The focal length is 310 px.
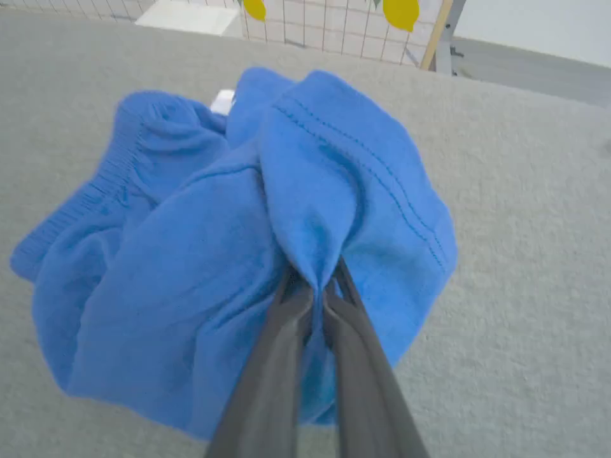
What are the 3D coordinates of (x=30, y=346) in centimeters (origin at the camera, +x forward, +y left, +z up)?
(15.7, 14.2, -6.0)

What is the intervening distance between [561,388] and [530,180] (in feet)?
0.45

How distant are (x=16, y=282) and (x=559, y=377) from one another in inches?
11.61

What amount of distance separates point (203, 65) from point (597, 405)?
36.0 cm

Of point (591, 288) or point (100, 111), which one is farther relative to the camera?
point (100, 111)

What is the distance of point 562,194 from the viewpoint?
0.22 m

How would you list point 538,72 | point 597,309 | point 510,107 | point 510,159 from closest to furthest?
point 597,309 < point 510,159 < point 510,107 < point 538,72

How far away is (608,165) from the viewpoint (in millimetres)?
237

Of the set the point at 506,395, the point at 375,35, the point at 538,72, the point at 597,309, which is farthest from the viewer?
the point at 538,72

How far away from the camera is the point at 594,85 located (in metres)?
0.83

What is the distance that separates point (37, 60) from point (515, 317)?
16.97 inches

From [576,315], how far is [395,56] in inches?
29.01

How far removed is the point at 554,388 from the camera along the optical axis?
15.3cm

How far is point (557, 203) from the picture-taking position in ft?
0.70

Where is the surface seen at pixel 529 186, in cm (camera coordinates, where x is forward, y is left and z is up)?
(21.9, -15.7, 3.0)

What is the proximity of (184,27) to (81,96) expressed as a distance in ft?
1.95

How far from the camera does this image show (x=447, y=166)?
0.733ft

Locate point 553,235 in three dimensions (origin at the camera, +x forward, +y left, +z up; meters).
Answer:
(0.198, -0.158, -0.004)

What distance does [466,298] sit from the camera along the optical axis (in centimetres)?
17.4

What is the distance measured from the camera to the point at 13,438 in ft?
0.46

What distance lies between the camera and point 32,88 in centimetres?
25.7

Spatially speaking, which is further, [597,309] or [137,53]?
[137,53]

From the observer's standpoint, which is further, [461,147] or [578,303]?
[461,147]
